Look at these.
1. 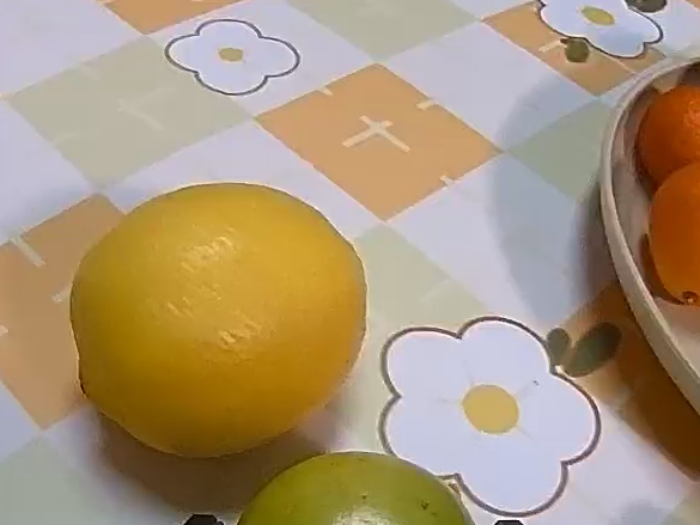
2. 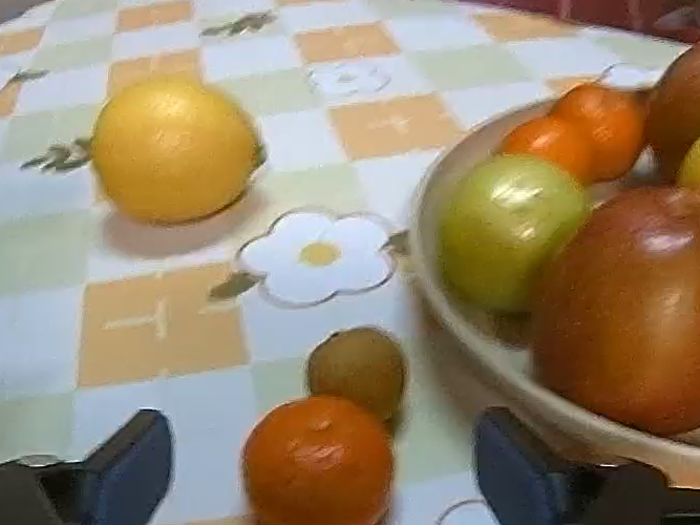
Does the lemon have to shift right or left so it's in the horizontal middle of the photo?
right
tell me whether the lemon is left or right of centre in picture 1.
left
